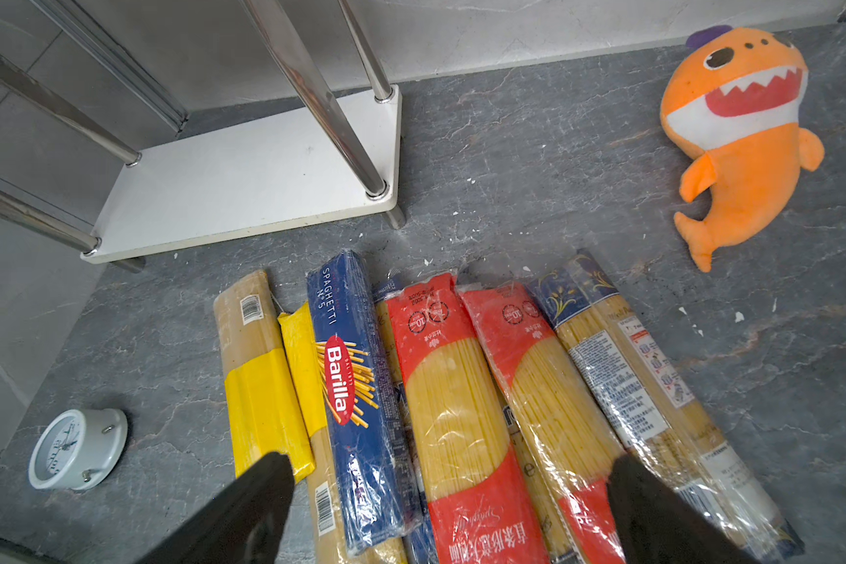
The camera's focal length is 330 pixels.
Looking at this shot, are the fingertips on the left side of the orange plush shark?
yep
From the gripper's fingertips, is the blue Barilla pack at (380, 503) at most 0.4 m away in a straight line?
yep
Which way in the image, up or down, should the robot move the orange plush shark to put it at the blue Barilla pack?
down
If the gripper travels 0.15 m the way it's pointing, do its fingertips pass the point level with the orange plush shark?
nope
